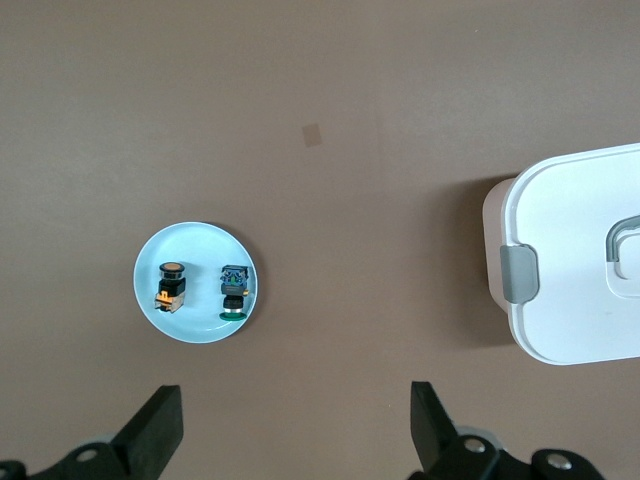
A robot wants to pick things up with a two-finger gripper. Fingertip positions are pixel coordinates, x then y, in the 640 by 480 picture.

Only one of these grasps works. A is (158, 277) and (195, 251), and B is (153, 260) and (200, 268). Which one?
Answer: B

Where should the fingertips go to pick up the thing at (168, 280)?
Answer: [[152, 276], [201, 283]]

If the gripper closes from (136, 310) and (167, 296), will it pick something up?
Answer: No

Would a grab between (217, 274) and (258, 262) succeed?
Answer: Yes

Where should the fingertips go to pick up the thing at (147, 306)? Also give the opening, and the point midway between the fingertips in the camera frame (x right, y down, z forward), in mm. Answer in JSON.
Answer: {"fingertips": [[217, 285], [258, 263]], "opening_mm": 72, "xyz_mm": [-126, 45, 577]}

